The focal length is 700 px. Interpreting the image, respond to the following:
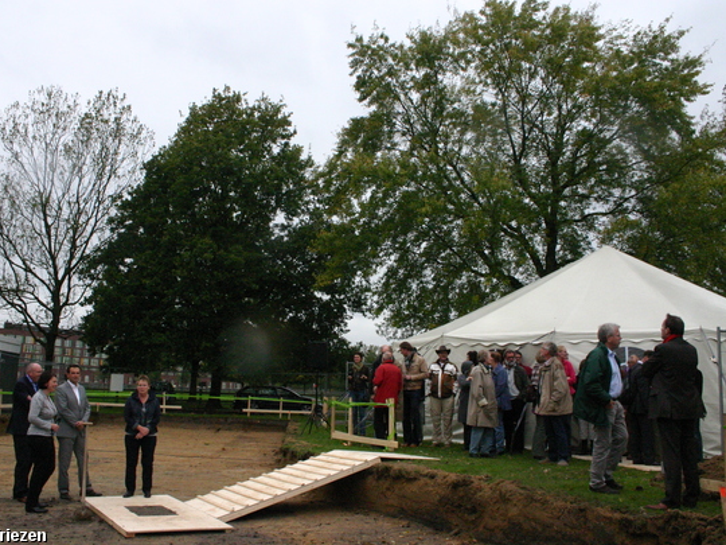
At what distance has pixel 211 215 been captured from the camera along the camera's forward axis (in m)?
31.4

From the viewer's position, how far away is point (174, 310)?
1177 inches

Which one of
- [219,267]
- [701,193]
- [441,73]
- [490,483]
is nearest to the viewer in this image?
[490,483]

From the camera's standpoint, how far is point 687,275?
20.4 metres

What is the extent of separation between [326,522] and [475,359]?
178 inches

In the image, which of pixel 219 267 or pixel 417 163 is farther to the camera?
pixel 219 267

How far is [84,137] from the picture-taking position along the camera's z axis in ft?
98.1

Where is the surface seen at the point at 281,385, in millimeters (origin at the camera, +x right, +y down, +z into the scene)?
(-3663, 5078, 31335)

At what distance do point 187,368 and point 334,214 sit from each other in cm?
1274

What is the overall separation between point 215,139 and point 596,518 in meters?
27.9

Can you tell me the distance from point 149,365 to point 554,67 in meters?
21.0

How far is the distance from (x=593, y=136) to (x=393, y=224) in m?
6.89

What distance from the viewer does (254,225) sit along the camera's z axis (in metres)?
32.5

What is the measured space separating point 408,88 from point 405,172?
4.45 meters

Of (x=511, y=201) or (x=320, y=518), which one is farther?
(x=511, y=201)

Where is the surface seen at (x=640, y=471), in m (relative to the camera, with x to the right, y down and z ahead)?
(3.59, 2.58, 9.14)

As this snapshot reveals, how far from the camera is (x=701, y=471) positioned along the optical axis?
292 inches

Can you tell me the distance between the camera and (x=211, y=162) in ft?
102

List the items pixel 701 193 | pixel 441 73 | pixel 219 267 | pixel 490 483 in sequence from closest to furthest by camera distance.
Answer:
pixel 490 483 → pixel 701 193 → pixel 441 73 → pixel 219 267

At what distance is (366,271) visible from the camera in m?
23.9

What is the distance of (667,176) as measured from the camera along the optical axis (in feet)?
72.5

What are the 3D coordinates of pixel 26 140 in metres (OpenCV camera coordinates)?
(-14.10, -5.52, 28.94)
